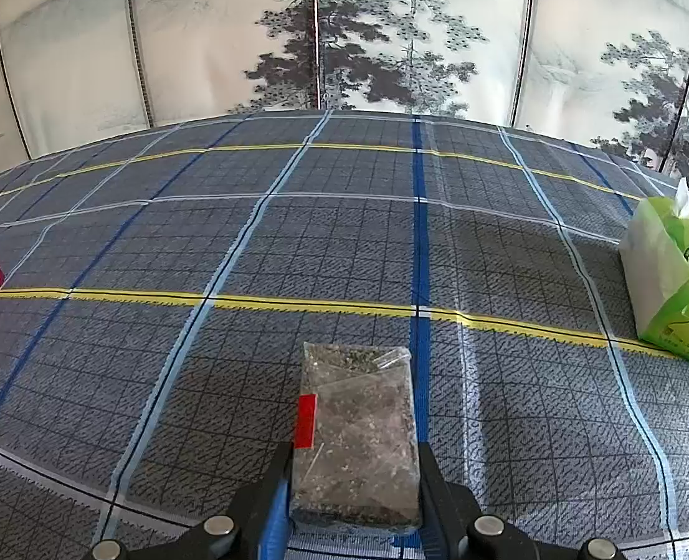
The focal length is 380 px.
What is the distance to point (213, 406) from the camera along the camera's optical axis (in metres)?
0.137

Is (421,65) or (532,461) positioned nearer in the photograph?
(532,461)

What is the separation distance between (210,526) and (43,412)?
0.425ft

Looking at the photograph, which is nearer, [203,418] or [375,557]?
[375,557]

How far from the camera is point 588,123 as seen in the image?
0.821 metres

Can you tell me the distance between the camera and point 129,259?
0.219m

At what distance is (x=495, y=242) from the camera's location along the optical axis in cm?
22.2

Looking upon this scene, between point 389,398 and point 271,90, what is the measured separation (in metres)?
0.928

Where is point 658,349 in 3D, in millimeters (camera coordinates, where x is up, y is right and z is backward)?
(-29, 172, -156)

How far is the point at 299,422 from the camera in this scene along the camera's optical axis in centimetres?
10.4

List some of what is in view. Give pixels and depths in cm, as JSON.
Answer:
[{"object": "table", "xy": [546, 420], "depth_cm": 12.8}, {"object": "folding screen", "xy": [359, 26], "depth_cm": 73.8}]

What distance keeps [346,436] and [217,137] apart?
0.387 meters

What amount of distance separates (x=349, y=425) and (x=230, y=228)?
0.171m

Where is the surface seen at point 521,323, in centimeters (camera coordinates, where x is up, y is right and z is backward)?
(-1.8, 8.5, -16.9)

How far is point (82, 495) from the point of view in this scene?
104mm

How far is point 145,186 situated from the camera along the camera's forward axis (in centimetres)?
30.8

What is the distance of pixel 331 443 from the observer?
3.88 inches

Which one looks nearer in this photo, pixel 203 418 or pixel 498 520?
pixel 498 520
